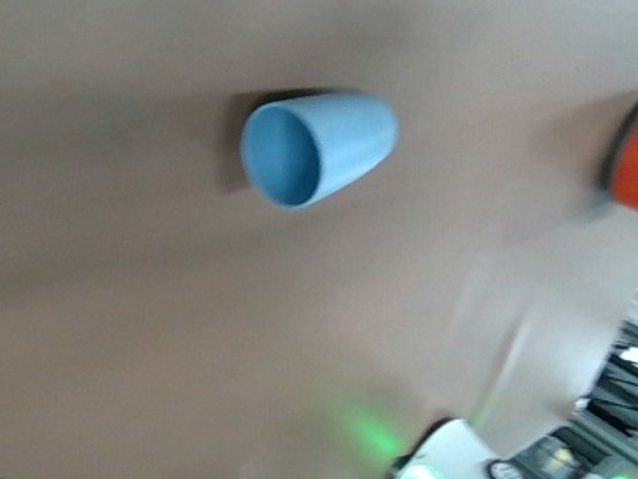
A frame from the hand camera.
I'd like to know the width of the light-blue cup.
68 mm
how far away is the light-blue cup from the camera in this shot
510 mm
